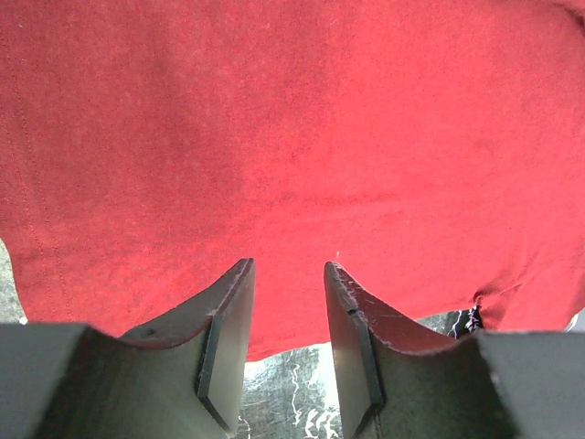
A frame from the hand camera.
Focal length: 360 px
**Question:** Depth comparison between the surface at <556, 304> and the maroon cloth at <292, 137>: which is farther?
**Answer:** The surface at <556, 304>.

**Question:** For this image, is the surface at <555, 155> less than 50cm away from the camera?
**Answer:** Yes.

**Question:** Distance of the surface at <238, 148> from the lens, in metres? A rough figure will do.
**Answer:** 0.21m.

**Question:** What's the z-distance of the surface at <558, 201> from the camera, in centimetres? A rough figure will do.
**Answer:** 35cm.

